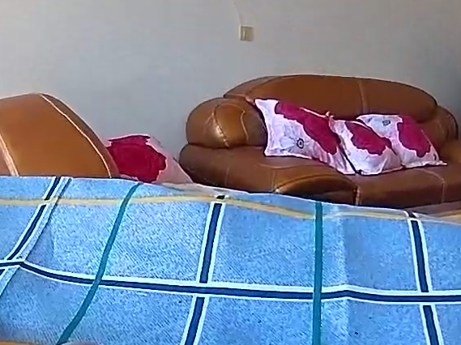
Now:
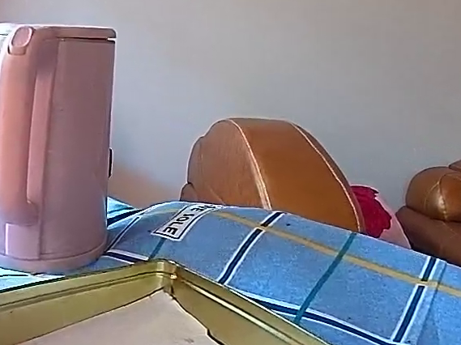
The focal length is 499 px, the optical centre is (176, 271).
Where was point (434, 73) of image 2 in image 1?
[193, 11]
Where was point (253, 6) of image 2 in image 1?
out of view
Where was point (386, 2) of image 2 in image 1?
out of view
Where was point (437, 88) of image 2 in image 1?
[198, 25]
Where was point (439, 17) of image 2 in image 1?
out of view
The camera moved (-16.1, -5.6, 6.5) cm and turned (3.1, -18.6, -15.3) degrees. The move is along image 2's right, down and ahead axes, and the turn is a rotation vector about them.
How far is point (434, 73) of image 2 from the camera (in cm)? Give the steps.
Same point in image 1: (193, 11)
Lens distortion: too large to triangulate
Estimated depth ≈ 229.3 cm
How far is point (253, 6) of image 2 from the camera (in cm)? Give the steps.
Same point in image 1: out of view, so can't triangulate
Estimated depth ≈ 219.6 cm
